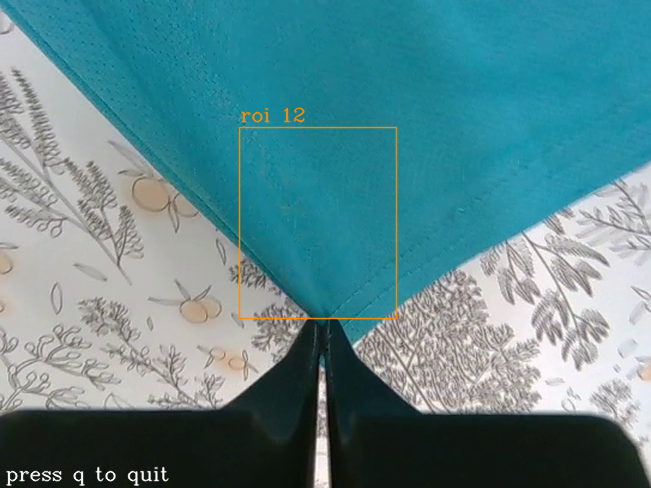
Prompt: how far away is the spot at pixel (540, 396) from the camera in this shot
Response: 0.206 metres

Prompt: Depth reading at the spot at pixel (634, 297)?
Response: 0.176 metres

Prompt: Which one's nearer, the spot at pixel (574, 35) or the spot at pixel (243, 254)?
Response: The spot at pixel (574, 35)

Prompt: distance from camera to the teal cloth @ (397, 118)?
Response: 0.135 metres

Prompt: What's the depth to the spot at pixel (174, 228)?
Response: 0.151 metres

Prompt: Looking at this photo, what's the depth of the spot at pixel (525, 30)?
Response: 0.122 metres

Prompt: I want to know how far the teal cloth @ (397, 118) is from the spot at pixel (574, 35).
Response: 0.050 metres

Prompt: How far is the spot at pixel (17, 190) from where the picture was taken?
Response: 0.141 metres

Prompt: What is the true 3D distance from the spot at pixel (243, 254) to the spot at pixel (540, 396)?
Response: 0.147 metres

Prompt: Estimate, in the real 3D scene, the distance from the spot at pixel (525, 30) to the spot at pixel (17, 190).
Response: 0.150 metres

